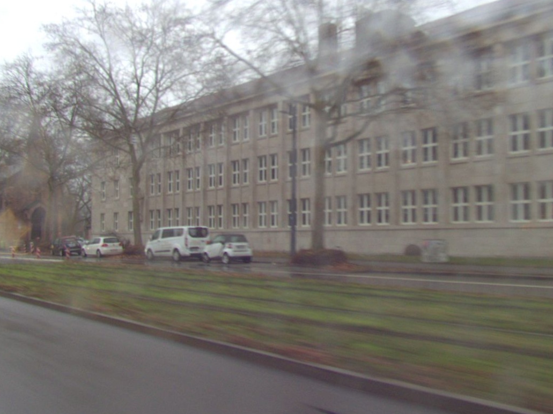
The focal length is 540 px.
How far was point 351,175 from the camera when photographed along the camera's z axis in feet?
115

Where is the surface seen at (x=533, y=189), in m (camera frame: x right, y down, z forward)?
(15.41, -1.03, 32.08)

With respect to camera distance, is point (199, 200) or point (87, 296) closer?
point (87, 296)

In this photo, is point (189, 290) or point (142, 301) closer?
point (142, 301)

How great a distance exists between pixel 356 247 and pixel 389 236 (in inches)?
100

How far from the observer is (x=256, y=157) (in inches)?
1666

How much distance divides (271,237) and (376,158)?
1046 cm

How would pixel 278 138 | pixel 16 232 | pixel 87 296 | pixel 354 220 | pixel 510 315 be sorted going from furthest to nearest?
1. pixel 16 232
2. pixel 278 138
3. pixel 354 220
4. pixel 87 296
5. pixel 510 315

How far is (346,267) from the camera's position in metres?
23.0

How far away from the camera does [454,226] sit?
1161 inches

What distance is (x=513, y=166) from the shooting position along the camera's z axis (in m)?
27.7

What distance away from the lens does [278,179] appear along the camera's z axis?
131ft

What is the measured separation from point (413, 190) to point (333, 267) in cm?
1106

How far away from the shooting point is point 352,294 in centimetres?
1165

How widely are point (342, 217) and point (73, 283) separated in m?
26.0

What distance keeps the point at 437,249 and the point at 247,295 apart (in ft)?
51.3

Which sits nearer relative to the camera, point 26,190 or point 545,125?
point 545,125

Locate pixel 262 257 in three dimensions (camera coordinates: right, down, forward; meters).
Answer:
(-0.91, 3.11, 33.43)

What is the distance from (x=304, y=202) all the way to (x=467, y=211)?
13.1 meters

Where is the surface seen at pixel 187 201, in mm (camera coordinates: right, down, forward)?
(-8223, -448, 49255)

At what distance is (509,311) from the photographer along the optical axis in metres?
8.82

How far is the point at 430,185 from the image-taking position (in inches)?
1225

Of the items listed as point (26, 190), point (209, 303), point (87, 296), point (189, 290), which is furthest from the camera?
point (26, 190)
